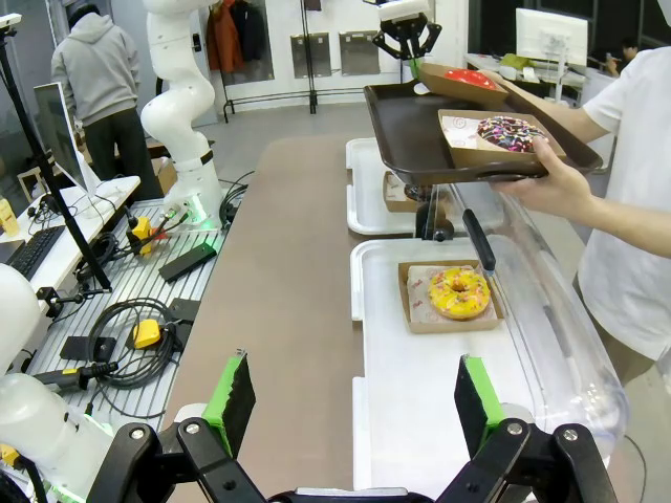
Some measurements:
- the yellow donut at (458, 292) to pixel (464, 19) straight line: 423.9 cm
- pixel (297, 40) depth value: 372.3 cm
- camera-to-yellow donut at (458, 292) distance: 54.4 cm
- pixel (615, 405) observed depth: 25.0 cm
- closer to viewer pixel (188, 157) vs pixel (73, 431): pixel (73, 431)
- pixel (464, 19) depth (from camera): 349.8 cm
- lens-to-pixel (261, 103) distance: 414.6 cm
